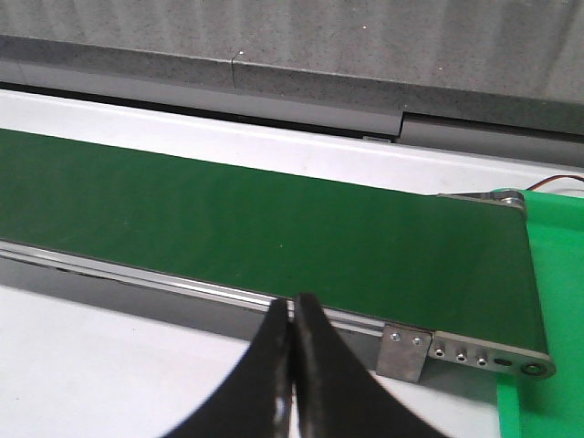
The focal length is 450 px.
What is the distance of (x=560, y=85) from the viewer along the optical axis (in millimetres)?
526

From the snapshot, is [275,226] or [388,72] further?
[388,72]

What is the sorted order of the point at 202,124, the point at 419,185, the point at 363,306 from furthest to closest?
the point at 202,124 → the point at 419,185 → the point at 363,306

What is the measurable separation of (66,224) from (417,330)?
0.999 ft

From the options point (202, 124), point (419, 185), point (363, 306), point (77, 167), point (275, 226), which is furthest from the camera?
point (202, 124)

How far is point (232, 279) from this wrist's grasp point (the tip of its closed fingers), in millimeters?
240

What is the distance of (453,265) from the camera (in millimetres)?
359

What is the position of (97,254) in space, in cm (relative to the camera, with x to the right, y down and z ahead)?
(-15.7, 3.7, 36.9)

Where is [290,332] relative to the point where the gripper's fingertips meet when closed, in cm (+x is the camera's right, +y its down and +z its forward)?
(-0.3, -0.6, -2.3)

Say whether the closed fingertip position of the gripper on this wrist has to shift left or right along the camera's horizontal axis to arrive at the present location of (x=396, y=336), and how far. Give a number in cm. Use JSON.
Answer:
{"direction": "right", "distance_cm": 7.4}

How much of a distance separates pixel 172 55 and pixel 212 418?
0.579 metres

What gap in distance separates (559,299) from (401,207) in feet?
0.561

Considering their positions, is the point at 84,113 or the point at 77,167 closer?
the point at 77,167

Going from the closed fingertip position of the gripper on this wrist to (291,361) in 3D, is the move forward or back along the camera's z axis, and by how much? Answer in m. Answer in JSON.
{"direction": "back", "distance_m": 0.027}

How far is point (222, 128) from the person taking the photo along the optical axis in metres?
0.637

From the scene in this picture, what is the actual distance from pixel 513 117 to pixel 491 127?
36 mm

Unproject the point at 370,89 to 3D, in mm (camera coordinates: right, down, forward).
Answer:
(99, -143, 543)

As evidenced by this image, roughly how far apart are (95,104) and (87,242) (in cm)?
37.8

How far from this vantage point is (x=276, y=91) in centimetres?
57.6

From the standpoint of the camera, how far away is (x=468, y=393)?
35.4 cm

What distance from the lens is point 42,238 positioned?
383mm

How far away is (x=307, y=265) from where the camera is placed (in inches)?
14.19

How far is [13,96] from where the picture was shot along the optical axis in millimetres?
703

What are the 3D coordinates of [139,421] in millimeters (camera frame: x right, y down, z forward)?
(-112, 159, 339)

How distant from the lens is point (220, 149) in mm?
601

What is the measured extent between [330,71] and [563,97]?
262 millimetres

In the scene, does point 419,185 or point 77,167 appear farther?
point 419,185
